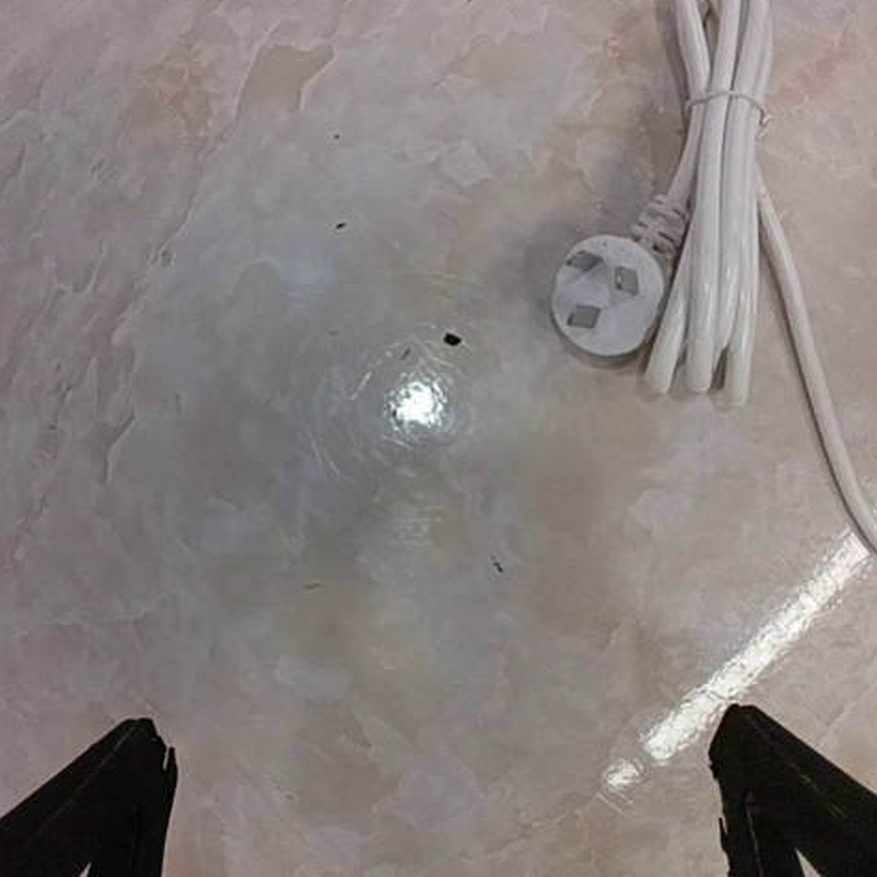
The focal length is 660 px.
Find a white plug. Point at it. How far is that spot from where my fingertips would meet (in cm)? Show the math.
Where the fingertips would meet: pixel (438, 757), depth ~ 9.4 cm
White plug: pixel (607, 297), depth ~ 18.0 cm
Forward = object depth - fingertip depth = 18.0 - 9.4 = 8.6 cm
Right of the fingertips ~ 4.9 cm
Down from the fingertips ~ -8.9 cm
Total distance = sqrt(forward**2 + right**2 + down**2) = sqrt(8.6**2 + 4.9**2 + (-8.9)**2) = 13.3 cm
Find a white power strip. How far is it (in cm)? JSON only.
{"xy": [714, 208], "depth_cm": 16.6}
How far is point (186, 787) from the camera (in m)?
0.208
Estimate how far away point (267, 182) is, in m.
0.214
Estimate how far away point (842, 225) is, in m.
0.200
